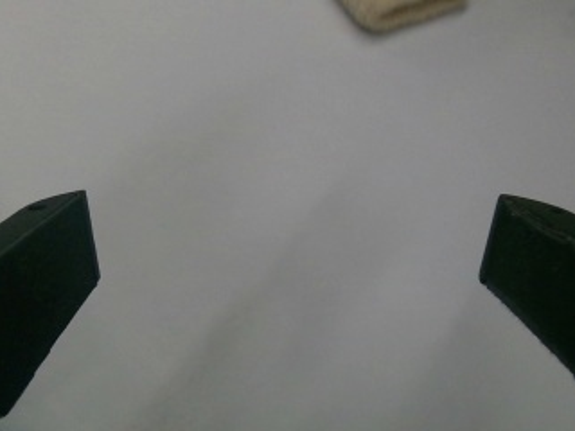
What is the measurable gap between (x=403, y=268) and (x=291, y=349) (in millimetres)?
62

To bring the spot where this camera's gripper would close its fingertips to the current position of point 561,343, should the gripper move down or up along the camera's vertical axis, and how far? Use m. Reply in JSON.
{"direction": "down", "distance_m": 0.019}

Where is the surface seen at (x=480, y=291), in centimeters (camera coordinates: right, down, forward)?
(8.5, 3.4, 17.7)

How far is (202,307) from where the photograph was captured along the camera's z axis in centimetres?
17.1

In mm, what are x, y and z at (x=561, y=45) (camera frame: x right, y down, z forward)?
(160, -99, 236)

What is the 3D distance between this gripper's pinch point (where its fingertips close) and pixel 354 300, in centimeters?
7.6

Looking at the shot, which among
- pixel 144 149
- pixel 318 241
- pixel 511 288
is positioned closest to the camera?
pixel 511 288

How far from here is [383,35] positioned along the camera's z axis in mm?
239

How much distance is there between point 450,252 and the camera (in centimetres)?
18.5

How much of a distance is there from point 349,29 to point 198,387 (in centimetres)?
21.7

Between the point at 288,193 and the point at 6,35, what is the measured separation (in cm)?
22.0

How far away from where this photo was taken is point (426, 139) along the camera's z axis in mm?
209

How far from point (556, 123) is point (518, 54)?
0.05 meters

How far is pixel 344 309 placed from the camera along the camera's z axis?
0.566 feet

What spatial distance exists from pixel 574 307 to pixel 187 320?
0.465 feet

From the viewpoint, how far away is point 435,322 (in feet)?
0.56

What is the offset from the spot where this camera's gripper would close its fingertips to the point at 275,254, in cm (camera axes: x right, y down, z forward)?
(-0.9, 1.6, 7.1)

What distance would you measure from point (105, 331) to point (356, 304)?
4.38 inches

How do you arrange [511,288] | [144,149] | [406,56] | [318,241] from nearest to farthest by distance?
[511,288] < [318,241] < [144,149] < [406,56]

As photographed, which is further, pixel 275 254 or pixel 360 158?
pixel 360 158

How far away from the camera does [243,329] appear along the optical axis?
0.17 m

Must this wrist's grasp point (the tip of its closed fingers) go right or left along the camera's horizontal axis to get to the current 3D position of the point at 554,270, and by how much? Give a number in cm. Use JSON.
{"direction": "right", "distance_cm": 4.0}

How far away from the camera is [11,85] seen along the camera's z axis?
0.23 meters

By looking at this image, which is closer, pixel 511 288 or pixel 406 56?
pixel 511 288

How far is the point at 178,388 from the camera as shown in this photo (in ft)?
0.52

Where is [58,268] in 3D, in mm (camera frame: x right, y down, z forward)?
(-42, 10, 68)

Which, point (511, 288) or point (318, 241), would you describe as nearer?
point (511, 288)
